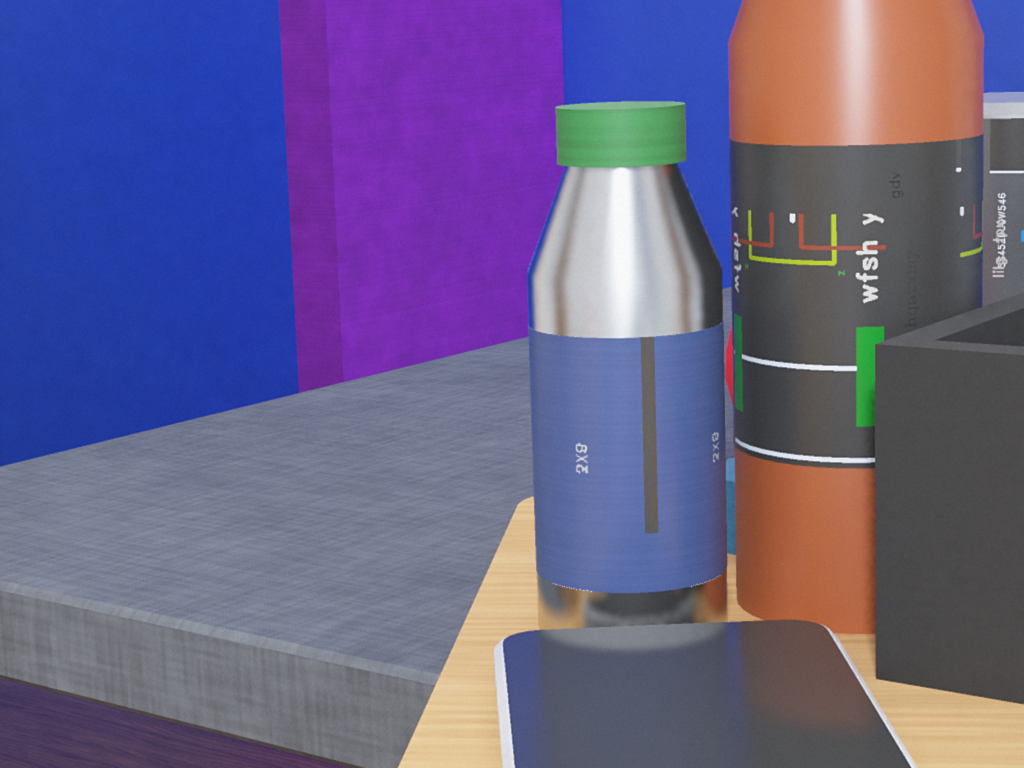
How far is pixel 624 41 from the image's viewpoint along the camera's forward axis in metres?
3.342

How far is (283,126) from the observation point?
3469 millimetres

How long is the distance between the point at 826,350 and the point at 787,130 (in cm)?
5.1

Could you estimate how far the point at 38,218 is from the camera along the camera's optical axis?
357.7 cm

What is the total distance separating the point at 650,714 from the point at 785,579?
0.299ft

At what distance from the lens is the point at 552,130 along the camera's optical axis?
123.21 inches

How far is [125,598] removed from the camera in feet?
1.847

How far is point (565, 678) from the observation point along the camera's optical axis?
45.5cm

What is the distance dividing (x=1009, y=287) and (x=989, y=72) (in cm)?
261.0

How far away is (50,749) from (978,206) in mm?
1949

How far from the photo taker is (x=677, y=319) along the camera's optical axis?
48.4 centimetres

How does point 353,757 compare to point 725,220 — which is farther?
point 725,220

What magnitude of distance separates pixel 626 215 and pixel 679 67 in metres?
2.896

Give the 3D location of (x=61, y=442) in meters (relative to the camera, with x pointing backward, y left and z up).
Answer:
(-3.645, 0.766, -0.099)

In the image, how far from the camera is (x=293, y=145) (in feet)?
9.173

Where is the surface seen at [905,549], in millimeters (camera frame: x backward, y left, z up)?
(-464, -85, -36)

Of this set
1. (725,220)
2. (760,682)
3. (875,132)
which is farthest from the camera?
(725,220)

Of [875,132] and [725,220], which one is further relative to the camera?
[725,220]

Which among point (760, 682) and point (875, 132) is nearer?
point (760, 682)

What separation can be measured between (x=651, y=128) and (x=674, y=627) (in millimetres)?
113

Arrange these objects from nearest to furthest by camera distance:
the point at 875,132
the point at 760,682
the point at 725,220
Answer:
the point at 760,682 → the point at 875,132 → the point at 725,220

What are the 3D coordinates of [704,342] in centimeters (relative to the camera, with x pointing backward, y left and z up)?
(-49.0, -4.4, 0.9)

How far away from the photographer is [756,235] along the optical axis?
503 mm
